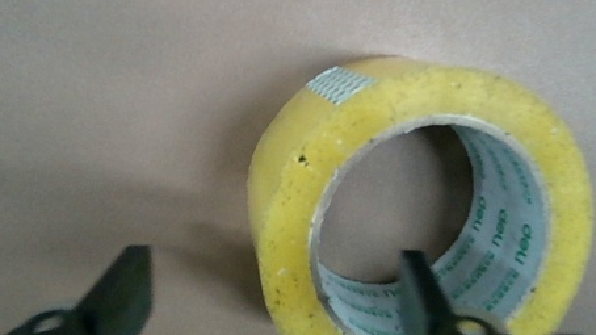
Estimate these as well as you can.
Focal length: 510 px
gripper tip distance to the tape located at <515, 264> (mm): 84
